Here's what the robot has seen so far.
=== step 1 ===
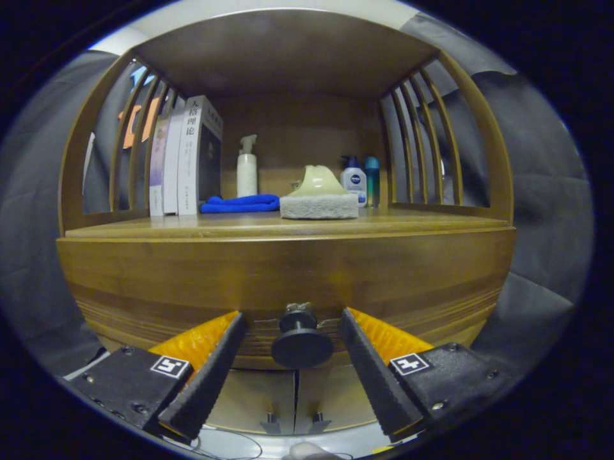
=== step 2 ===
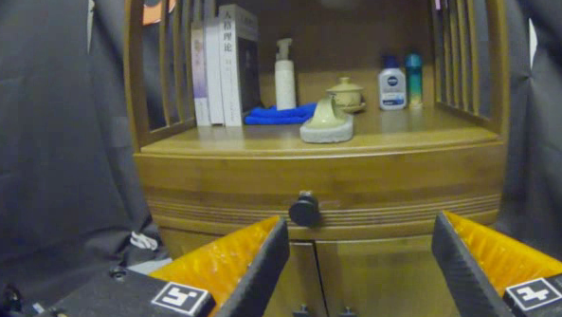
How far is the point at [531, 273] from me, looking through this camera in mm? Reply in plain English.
The estimated depth of the point at [531, 273] from the camera is 74 mm.
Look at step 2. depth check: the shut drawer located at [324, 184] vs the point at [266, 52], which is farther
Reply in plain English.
Of the shut drawer located at [324, 184] and the point at [266, 52], the one sitting further away is the point at [266, 52].
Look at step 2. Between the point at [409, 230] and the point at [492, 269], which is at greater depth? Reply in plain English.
Of the two, the point at [409, 230] and the point at [492, 269], the farther is the point at [409, 230].
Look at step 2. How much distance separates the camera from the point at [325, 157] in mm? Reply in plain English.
The point at [325, 157] appears at a camera distance of 382 mm.
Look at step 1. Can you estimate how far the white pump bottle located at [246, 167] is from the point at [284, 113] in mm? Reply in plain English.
As the crow flies, the point at [284, 113] to the white pump bottle located at [246, 167] is 302 mm.
